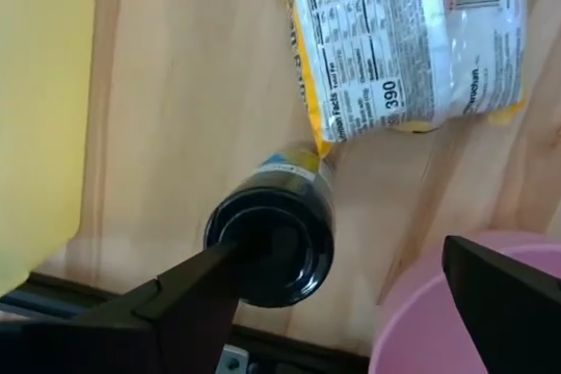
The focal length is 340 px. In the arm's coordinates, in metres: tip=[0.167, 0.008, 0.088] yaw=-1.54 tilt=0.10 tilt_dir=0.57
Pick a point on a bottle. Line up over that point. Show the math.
Bottle: pixel (272, 244)
Where the gripper would land: (340, 177)
Offset right in the image ≈ -0.023 m
Offset up in the image ≈ 0.004 m
Image right, in the arm's axes = (cos(yaw), sin(yaw)) = (cos(-1.54), sin(-1.54)) = (0.031, -1.000)
Image up, in the arm's axes = (-sin(yaw), cos(yaw)) = (1.000, 0.031)
Move = offset right * image right + offset up * image up = -0.023 * (0.031, -1.000) + 0.004 * (1.000, 0.031) = (0.003, 0.023) m
Target = tip + move = (0.167, 0.008) + (0.003, 0.023) = (0.170, 0.031) m
Distance to move = sqrt(0.003^2 + 0.023^2) = 0.023 m
Already lined up (within 0.02 m)? 0.023 >= 0.02, so no
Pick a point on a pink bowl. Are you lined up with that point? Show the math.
Pink bowl: pixel (429, 327)
Where the gripper would land: (340, 177)
Offset right in the image ≈ 0.054 m
Offset up in the image ≈ -0.087 m
Image right, in the arm's axes = (cos(yaw), sin(yaw)) = (cos(-1.54), sin(-1.54)) = (0.031, -1.000)
Image up, in the arm's axes = (-sin(yaw), cos(yaw)) = (1.000, 0.031)
Move = offset right * image right + offset up * image up = 0.054 * (0.031, -1.000) + (-0.087) * (1.000, 0.031) = (-0.085, -0.057) m
Target = tip + move = (0.167, 0.008) + (-0.085, -0.057) = (0.082, -0.049) m
Distance to move = sqrt((-0.085)^2 + (-0.057)^2) = 0.102 m
Lined up (within 0.02 m)? 0.102 >= 0.02, so no
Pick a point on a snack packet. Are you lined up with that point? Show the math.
Snack packet: pixel (411, 62)
Where the gripper would land: (340, 177)
Offset right in the image ≈ 0.029 m
Offset up in the image ≈ 0.062 m
Image right, in the arm's axes = (cos(yaw), sin(yaw)) = (cos(-1.54), sin(-1.54)) = (0.031, -1.000)
Image up, in the arm's axes = (-sin(yaw), cos(yaw)) = (1.000, 0.031)
Move = offset right * image right + offset up * image up = 0.029 * (0.031, -1.000) + 0.062 * (1.000, 0.031) = (0.063, -0.027) m
Target = tip + move = (0.167, 0.008) + (0.063, -0.027) = (0.230, -0.019) m
Distance to move = sqrt(0.063^2 + (-0.027)^2) = 0.069 m
Lined up (within 0.02 m)? 0.069 >= 0.02, so no
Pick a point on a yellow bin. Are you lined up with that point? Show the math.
Yellow bin: pixel (27, 135)
Where the gripper would land: (340, 177)
Offset right in the image ≈ -0.154 m
Offset up in the image ≈ 0.031 m
Image right, in the arm's axes = (cos(yaw), sin(yaw)) = (cos(-1.54), sin(-1.54)) = (0.031, -1.000)
Image up, in the arm's axes = (-sin(yaw), cos(yaw)) = (1.000, 0.031)
Move = offset right * image right + offset up * image up = -0.154 * (0.031, -1.000) + 0.031 * (1.000, 0.031) = (0.026, 0.155) m
Target = tip + move = (0.167, 0.008) + (0.026, 0.155) = (0.193, 0.163) m
Distance to move = sqrt(0.026^2 + 0.155^2) = 0.157 m
Lined up (within 0.02 m)? 0.157 >= 0.02, so no
